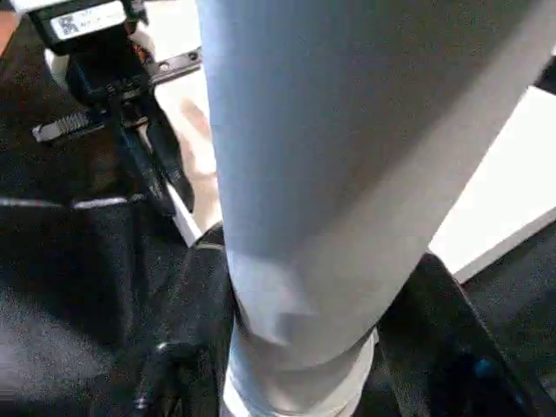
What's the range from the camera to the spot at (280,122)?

1.7 inches.

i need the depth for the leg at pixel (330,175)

1.9 inches.

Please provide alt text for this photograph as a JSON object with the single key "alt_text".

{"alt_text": "A smooth, pale grey cylindrical object between black gripper fingers, with a second black mechanical device at the upper left."}

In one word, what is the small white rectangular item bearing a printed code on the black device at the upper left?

Label

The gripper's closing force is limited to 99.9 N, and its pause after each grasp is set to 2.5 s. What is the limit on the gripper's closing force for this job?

The gripper's closing force is limited to 99.9 N.

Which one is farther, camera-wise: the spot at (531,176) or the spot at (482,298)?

The spot at (531,176).

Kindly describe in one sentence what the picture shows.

The picture shows a close view of a smooth, pale grey cylindrical object positioned between two black gripper fingers, with another black mechanical device and white surfaces visible behind it.

